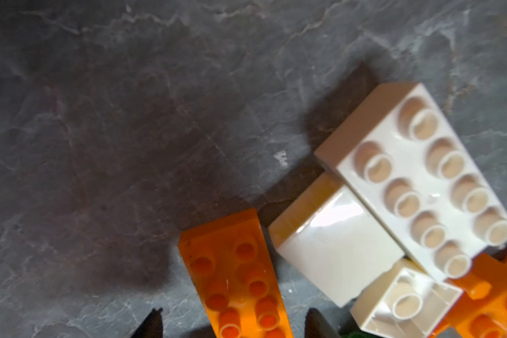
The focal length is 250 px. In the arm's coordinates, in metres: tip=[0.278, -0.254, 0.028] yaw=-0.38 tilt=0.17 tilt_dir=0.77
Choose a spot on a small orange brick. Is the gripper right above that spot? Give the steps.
Small orange brick: at (237, 288)
Spot straight below the gripper: (233, 313)
Error right in the picture ≈ 0.002 m
Error up in the picture ≈ 0.011 m
Picture right, in the arm's axes = (cos(yaw), sin(yaw)) = (cos(-0.38), sin(-0.38)) = (0.929, -0.371)
Picture up, in the arm's axes = (-sin(yaw), cos(yaw)) = (0.371, 0.929)
Move = error right × picture right + error up × picture up = 0.002 × (0.929, -0.371) + 0.011 × (0.371, 0.929) = (0.006, 0.009) m
Goal = tip + move = (0.278, -0.254) + (0.006, 0.009) = (0.284, -0.245) m
Distance to move = √(0.006² + 0.009²) = 0.011 m
Lined up (within 0.02 m)? 0.011 < 0.02, so yes
